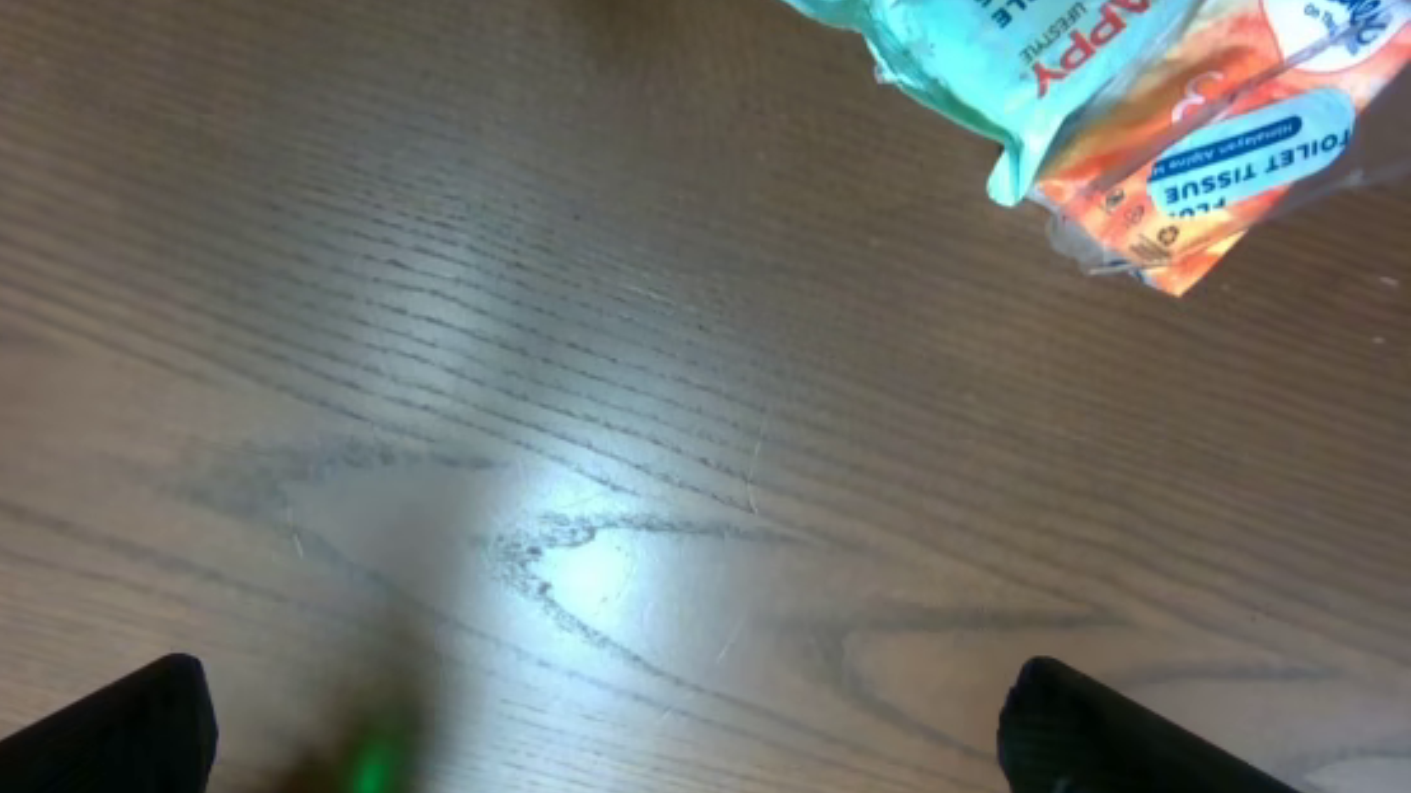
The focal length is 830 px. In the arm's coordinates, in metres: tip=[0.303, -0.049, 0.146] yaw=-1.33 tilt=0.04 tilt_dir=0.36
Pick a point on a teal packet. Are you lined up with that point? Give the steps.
Teal packet: at (1008, 31)
Where the gripper would land: (607, 304)
Offset right in the picture ≈ 0.083 m
Offset up in the picture ≈ 0.073 m
Picture right, in the arm's axes = (cos(yaw), sin(yaw)) = (cos(-1.33), sin(-1.33)) = (0.238, -0.971)
Picture up, in the arm's axes = (-sin(yaw), cos(yaw)) = (0.971, 0.238)
Move = offset right × picture right + offset up × picture up = 0.083 × (0.238, -0.971) + 0.073 × (0.971, 0.238) = (0.091, -0.063) m
Target = tip + move = (0.303, -0.049) + (0.091, -0.063) = (0.394, -0.112) m
Distance to move = √(0.091² + (-0.063)²) = 0.111 m
Lined up (within 0.02 m)? 0.111 ≥ 0.02, so no
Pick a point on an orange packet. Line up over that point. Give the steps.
Orange packet: at (1226, 125)
Where the gripper would land: (607, 304)
Offset right in the picture ≈ 0.139 m
Offset up in the picture ≈ 0.055 m
Picture right, in the arm's axes = (cos(yaw), sin(yaw)) = (cos(-1.33), sin(-1.33)) = (0.238, -0.971)
Picture up, in the arm's axes = (-sin(yaw), cos(yaw)) = (0.971, 0.238)
Move = offset right × picture right + offset up × picture up = 0.139 × (0.238, -0.971) + 0.055 × (0.971, 0.238) = (0.086, -0.122) m
Target = tip + move = (0.303, -0.049) + (0.086, -0.122) = (0.389, -0.171) m
Distance to move = √(0.086² + (-0.122)²) = 0.149 m
Already lined up (within 0.02 m)? 0.149 ≥ 0.02, so no
